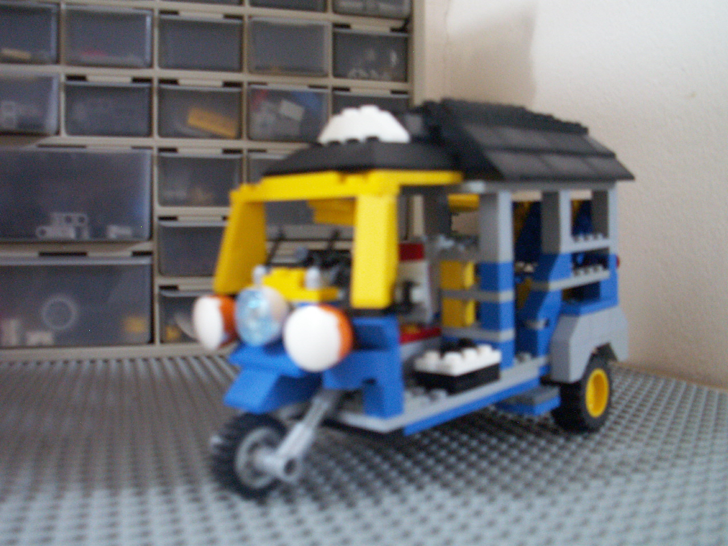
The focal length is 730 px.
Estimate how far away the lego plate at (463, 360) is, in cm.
23.3
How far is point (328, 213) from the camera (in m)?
0.24
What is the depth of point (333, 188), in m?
0.21
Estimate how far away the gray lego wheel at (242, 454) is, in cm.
21.2
